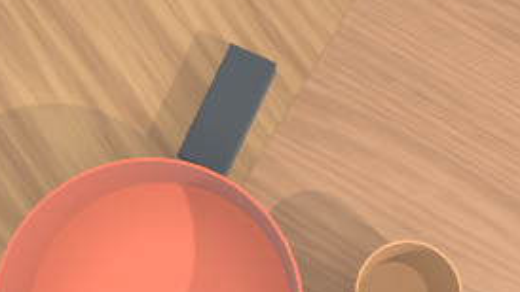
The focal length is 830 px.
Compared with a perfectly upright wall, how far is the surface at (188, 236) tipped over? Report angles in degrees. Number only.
90
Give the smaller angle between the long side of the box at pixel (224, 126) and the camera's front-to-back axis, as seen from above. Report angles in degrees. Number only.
22
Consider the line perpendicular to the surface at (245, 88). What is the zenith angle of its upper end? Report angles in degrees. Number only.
0
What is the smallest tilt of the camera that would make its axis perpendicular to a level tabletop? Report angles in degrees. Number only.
12
